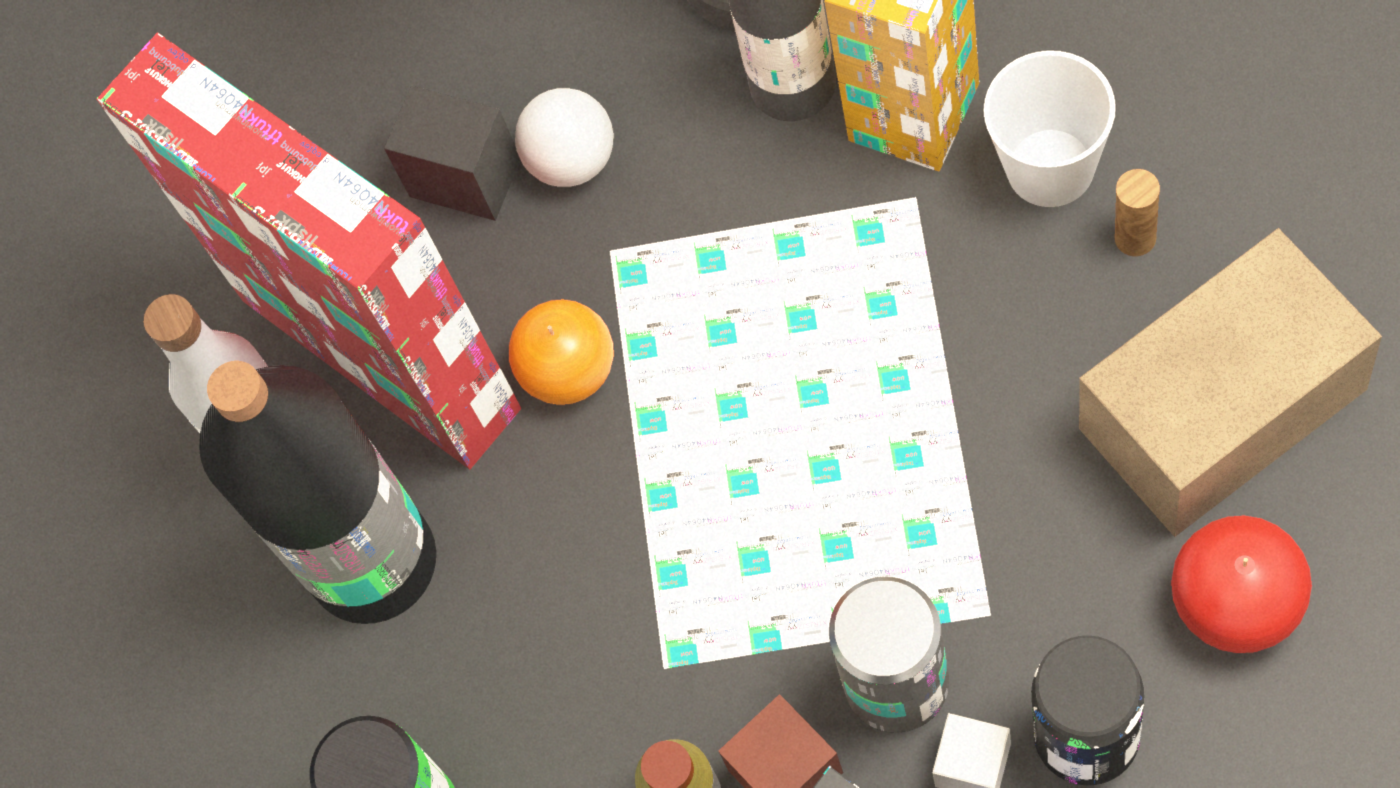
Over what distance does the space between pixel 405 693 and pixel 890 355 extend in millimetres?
385

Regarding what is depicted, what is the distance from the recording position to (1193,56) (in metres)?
1.812

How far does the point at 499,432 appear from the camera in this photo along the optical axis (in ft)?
5.818

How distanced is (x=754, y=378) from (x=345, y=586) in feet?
1.003

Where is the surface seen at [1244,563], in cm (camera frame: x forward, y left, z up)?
(159.2, -32.4, -10.1)

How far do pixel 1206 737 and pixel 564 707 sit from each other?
40.2 cm

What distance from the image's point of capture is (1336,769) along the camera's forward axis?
162.4 centimetres

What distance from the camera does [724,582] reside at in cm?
171.8

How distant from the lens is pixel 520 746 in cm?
169.6

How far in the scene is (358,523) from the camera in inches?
62.86

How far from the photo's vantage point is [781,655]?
5.563 ft

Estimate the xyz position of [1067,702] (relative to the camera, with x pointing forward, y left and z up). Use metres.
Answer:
(1.539, -0.212, -0.178)

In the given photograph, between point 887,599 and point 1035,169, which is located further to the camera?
point 1035,169

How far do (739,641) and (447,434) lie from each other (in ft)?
0.750

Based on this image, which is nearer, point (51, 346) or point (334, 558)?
point (334, 558)

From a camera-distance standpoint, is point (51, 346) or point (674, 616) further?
point (51, 346)

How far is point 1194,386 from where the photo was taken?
162.9 centimetres
